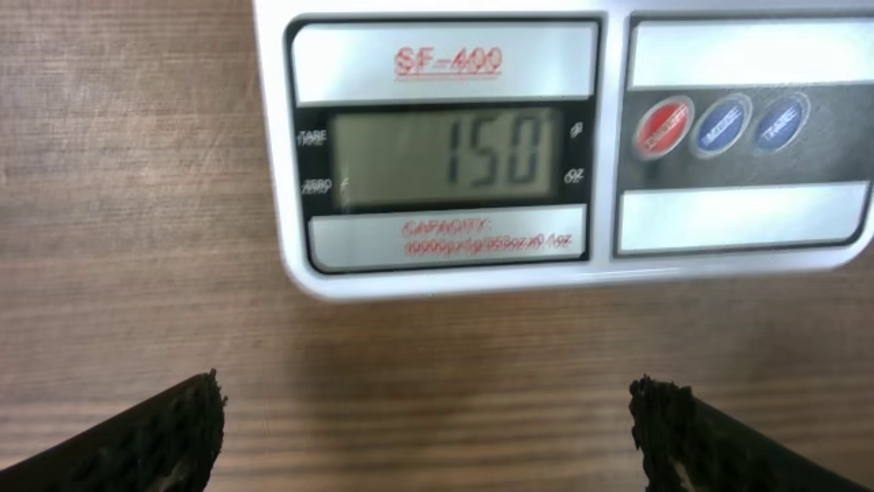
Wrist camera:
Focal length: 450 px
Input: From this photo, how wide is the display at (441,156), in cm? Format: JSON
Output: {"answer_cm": 2.0}
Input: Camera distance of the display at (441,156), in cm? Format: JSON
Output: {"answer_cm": 10.0}
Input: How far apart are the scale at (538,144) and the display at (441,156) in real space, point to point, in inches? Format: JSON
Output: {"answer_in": 0.9}
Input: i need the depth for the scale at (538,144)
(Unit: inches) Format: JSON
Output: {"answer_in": 4.0}
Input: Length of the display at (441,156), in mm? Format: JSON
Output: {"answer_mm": 51}
